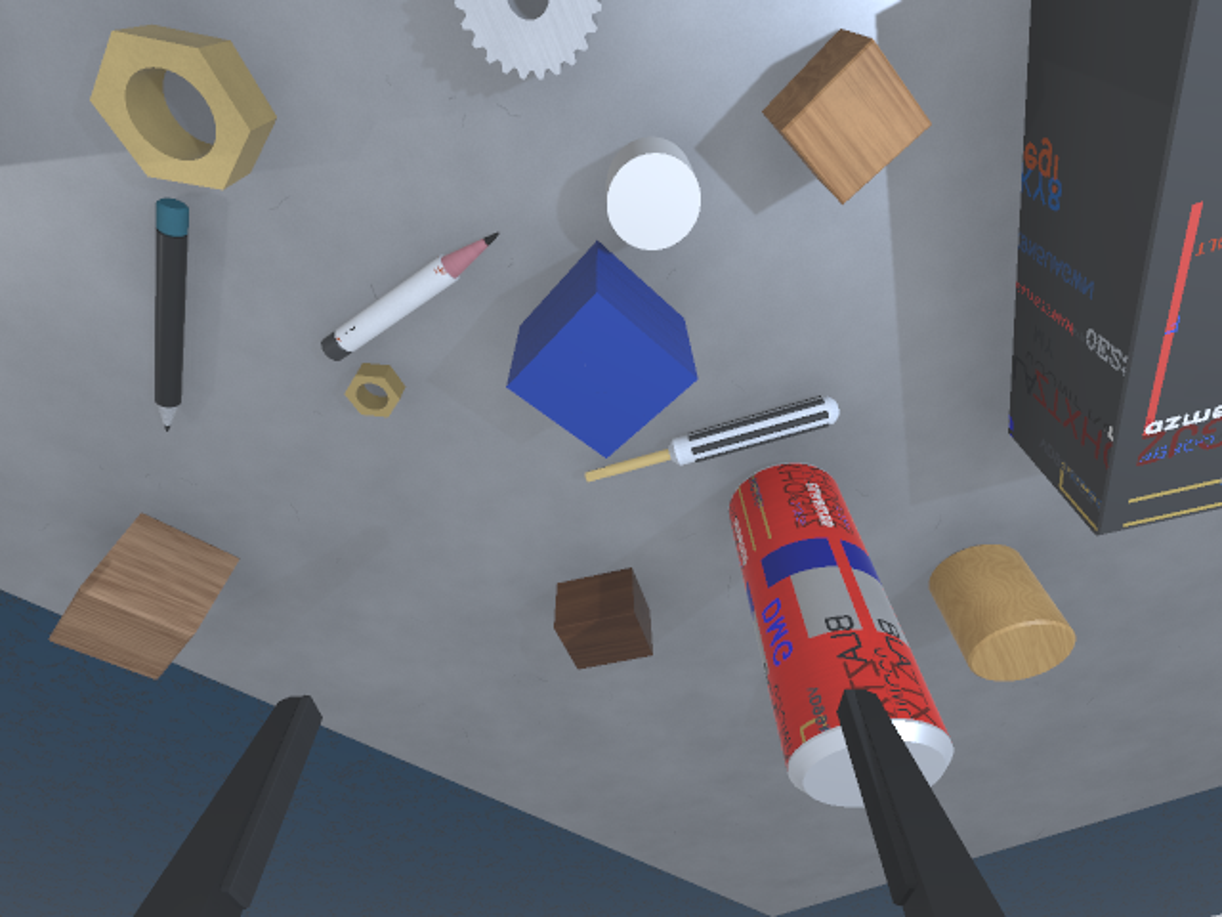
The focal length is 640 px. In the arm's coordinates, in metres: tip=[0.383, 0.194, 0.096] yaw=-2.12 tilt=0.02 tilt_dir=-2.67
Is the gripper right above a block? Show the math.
Block: pixel (602, 354)
Going straight down, the gripper lands at: (587, 384)
Offset right in the image ≈ 0.006 m
Offset up in the image ≈ 0.012 m
Image right, in the arm's axes = (cos(yaw), sin(yaw)) = (cos(-2.12), sin(-2.12)) = (-0.522, -0.853)
Image up, in the arm's axes = (-sin(yaw), cos(yaw)) = (0.853, -0.522)
Move = offset right × image right + offset up × image up = 0.006 × (-0.522, -0.853) + 0.012 × (0.853, -0.522) = (0.007, -0.011) m
Goal = tip + move = (0.383, 0.194) + (0.007, -0.011) = (0.390, 0.183) m
Distance to move = √(0.007² + (-0.011)²) = 0.013 m
Lined up (within 0.02 m)? 0.013 < 0.02, so yes
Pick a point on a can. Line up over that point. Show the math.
Can: pixel (825, 629)
Going straight down, the gripper lands at: (587, 384)
Offset right in the image ≈ 0.080 m
Offset up in the image ≈ -0.072 m
Image right, in the arm's axes = (cos(yaw), sin(yaw)) = (cos(-2.12), sin(-2.12)) = (-0.522, -0.853)
Image up, in the arm's axes = (-sin(yaw), cos(yaw)) = (0.853, -0.522)
Move = offset right × image right + offset up × image up = 0.080 × (-0.522, -0.853) + (-0.072) × (0.853, -0.522) = (-0.103, -0.031) m
Goal = tip + move = (0.383, 0.194) + (-0.103, -0.031) = (0.280, 0.163) m
Distance to move = √((-0.103)² + (-0.031)²) = 0.108 m
Lined up already (within 0.02 m)? 0.108 ≥ 0.02, so no
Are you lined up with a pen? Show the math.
Pen: pixel (401, 300)
Going straight down, the gripper lands at: (587, 384)
Offset right in the image ≈ -0.068 m
Offset up in the image ≈ 0.016 m
Image right, in the arm's axes = (cos(yaw), sin(yaw)) = (cos(-2.12), sin(-2.12)) = (-0.522, -0.853)
Image up, in the arm's axes = (-sin(yaw), cos(yaw)) = (0.853, -0.522)
Move = offset right × image right + offset up × image up = -0.068 × (-0.522, -0.853) + 0.016 × (0.853, -0.522) = (0.049, 0.050) m
Goal = tip + move = (0.383, 0.194) + (0.049, 0.050) = (0.432, 0.244) m
Distance to move = √(0.049² + 0.050²) = 0.070 m
Lined up (within 0.02 m)? 0.070 ≥ 0.02, so no
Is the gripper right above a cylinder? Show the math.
Cylinder: pixel (652, 193)
Going straight down, the gripper lands at: (587, 384)
Offset right in the image ≈ 0.023 m
Offset up in the image ≈ 0.055 m
Image right, in the arm's axes = (cos(yaw), sin(yaw)) = (cos(-2.12), sin(-2.12)) = (-0.522, -0.853)
Image up, in the arm's axes = (-sin(yaw), cos(yaw)) = (0.853, -0.522)
Move = offset right × image right + offset up × image up = 0.023 × (-0.522, -0.853) + 0.055 × (0.853, -0.522) = (0.035, -0.048) m
Goal = tip + move = (0.383, 0.194) + (0.035, -0.048) = (0.418, 0.146) m
Distance to move = √(0.035² + (-0.048)²) = 0.059 m
Lined up (within 0.02 m)? 0.059 ≥ 0.02, so no
